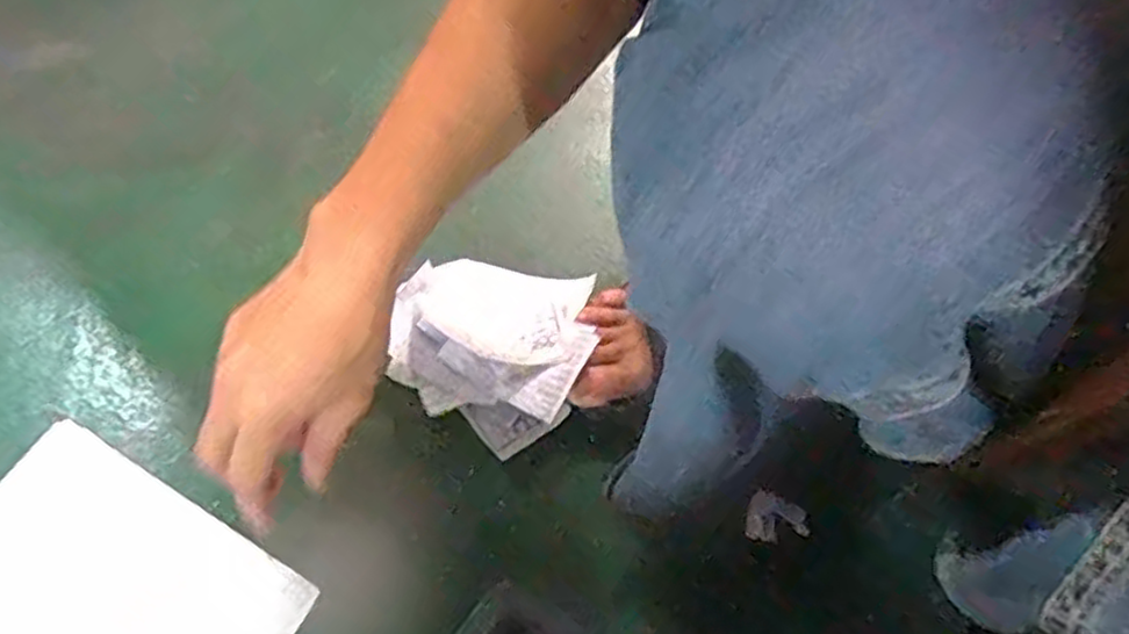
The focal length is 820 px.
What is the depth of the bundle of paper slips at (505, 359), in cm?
54.9
